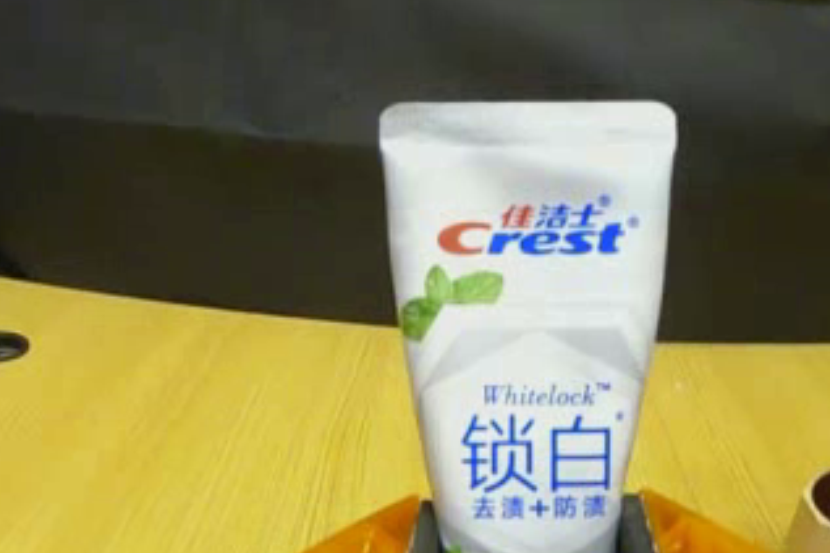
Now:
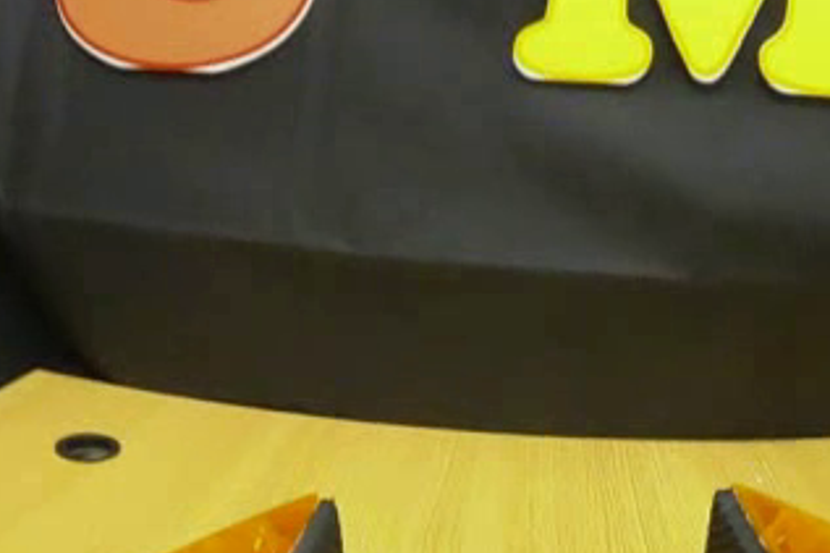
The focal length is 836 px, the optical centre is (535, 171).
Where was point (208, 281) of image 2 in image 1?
[119, 172]
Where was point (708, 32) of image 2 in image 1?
out of view
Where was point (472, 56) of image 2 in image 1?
out of view
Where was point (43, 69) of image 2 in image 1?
out of view
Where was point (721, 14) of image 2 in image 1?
out of view
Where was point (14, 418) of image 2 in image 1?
out of view
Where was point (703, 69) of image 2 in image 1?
out of view
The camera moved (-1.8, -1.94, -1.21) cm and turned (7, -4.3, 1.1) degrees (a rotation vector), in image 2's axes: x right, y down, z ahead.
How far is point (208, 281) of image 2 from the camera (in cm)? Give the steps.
Same point in image 1: (119, 172)
Lens distortion: too large to triangulate
Depth ≈ 64.4 cm
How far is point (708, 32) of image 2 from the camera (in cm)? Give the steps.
Same point in image 1: out of view, so can't triangulate
Depth ≈ 63.0 cm
